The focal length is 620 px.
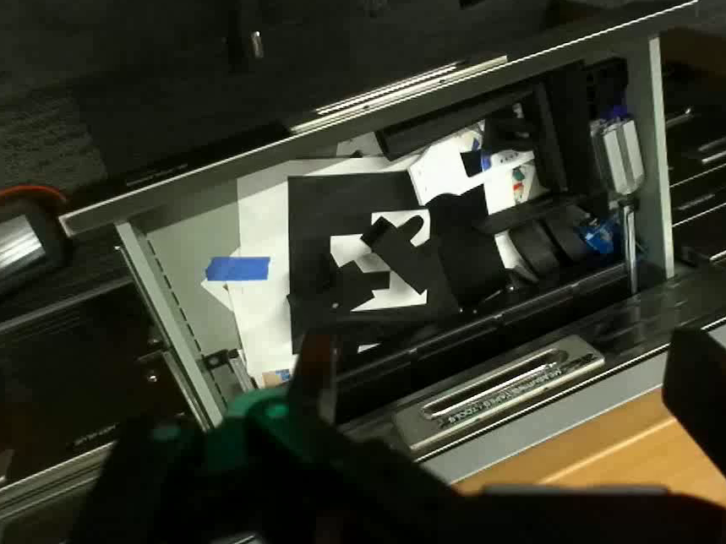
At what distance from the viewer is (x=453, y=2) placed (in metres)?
1.236

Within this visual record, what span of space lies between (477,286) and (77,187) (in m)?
0.860

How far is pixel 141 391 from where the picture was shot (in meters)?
0.735

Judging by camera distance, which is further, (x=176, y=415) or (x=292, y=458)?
(x=176, y=415)

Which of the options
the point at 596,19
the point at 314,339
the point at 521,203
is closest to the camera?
the point at 314,339

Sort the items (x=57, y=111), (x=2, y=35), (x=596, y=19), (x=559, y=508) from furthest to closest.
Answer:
(x=57, y=111) > (x=596, y=19) > (x=2, y=35) > (x=559, y=508)

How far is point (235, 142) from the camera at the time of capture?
1.761 feet

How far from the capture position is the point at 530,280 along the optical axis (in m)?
0.675

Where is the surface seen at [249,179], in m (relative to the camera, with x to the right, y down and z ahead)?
(-0.102, -0.084, 0.565)

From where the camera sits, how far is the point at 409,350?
2.096ft

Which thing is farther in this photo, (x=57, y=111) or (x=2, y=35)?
(x=57, y=111)

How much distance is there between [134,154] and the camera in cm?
119.6

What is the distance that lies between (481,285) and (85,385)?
50.8cm

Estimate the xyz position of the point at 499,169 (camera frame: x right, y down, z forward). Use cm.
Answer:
(14.1, -10.5, 63.0)

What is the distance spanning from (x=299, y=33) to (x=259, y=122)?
0.186 metres

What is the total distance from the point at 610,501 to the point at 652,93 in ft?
1.955

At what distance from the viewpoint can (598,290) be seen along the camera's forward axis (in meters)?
0.663

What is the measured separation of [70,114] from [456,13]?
764mm

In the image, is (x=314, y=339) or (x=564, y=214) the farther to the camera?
(x=564, y=214)

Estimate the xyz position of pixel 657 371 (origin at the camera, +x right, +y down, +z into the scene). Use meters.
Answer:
(0.256, 0.086, 0.531)

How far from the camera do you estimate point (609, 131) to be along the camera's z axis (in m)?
0.621

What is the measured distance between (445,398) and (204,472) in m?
0.488

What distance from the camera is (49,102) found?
1.125 m
